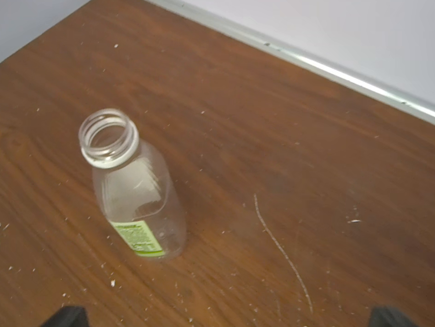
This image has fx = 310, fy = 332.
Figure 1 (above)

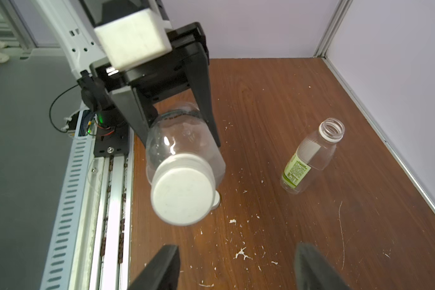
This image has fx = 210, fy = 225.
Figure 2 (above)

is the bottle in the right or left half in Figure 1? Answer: left
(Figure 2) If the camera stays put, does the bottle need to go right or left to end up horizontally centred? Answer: left
